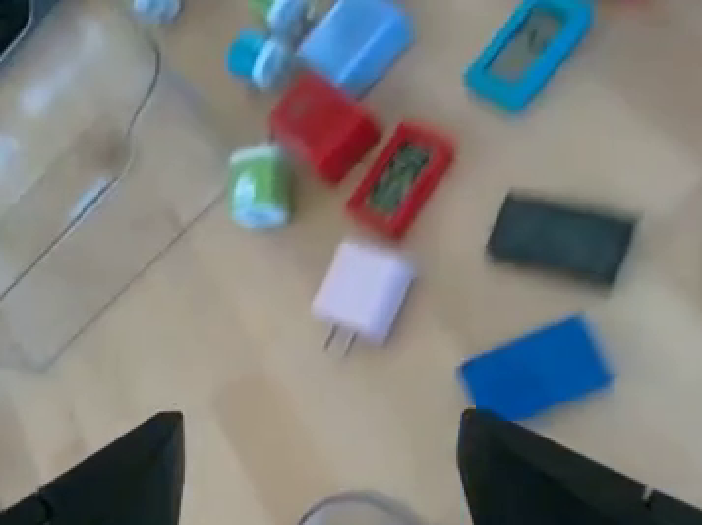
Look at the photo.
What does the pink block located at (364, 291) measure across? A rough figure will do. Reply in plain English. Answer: For the pink block located at (364, 291), the width is 4 centimeters.
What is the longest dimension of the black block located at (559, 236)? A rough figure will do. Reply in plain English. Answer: The estimated length of the black block located at (559, 236) is 6 centimeters.
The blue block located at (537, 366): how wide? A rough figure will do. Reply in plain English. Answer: Width-wise, the blue block located at (537, 366) comes in at 4 centimeters.
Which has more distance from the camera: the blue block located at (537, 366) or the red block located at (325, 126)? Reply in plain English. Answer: Depth comparison of the red block located at (325, 126) and the blue block located at (537, 366): the farther is the red block.
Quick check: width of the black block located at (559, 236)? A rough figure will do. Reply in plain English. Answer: The width across the black block located at (559, 236) works out to 4 centimeters.
